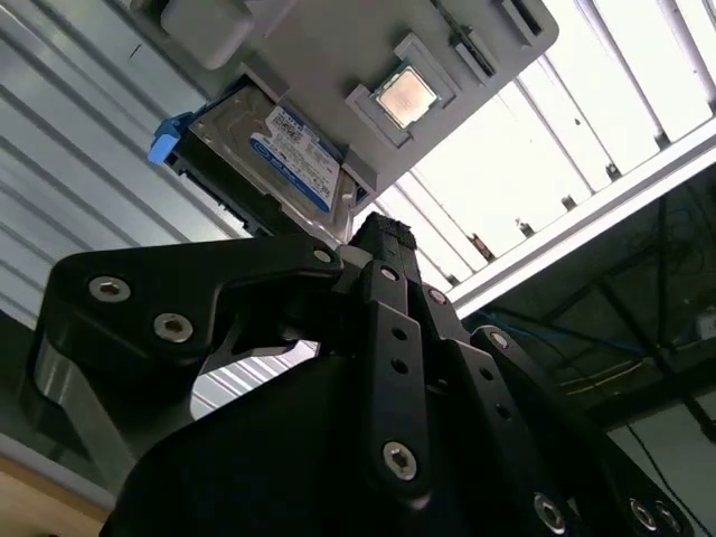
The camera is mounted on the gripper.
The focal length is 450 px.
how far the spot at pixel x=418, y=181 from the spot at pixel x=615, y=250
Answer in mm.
around 1180 mm

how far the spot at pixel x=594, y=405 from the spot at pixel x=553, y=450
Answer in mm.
around 1818 mm

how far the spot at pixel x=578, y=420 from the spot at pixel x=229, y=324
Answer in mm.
around 84 mm

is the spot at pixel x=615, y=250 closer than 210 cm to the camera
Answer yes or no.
yes

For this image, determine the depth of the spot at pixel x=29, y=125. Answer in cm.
around 36 cm

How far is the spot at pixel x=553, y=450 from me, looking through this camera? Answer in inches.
around 4 in

